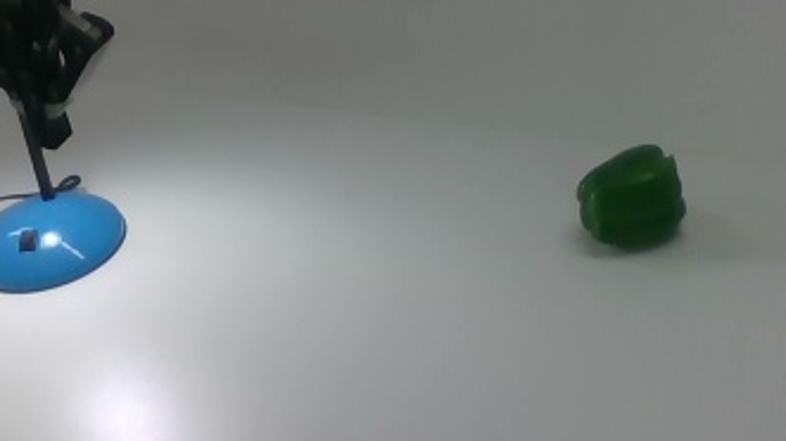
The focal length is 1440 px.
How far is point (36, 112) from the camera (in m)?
0.902
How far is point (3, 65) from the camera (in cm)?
87.9
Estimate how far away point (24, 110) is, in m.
0.905
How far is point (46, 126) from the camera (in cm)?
90.9
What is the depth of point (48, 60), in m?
0.886
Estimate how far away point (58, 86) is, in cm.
87.7
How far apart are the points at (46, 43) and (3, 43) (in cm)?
3.0
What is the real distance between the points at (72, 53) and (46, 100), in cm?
5.8
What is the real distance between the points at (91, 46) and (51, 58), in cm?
5.1
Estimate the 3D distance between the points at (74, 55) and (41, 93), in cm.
4.9
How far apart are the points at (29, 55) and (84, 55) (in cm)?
4.0
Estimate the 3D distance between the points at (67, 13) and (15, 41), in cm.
3.7
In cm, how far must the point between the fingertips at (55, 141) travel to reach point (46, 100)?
4.0
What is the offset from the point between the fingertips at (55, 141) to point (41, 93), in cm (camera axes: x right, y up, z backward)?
0.2, 2.8, 4.3
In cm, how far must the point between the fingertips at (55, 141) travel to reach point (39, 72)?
6.4
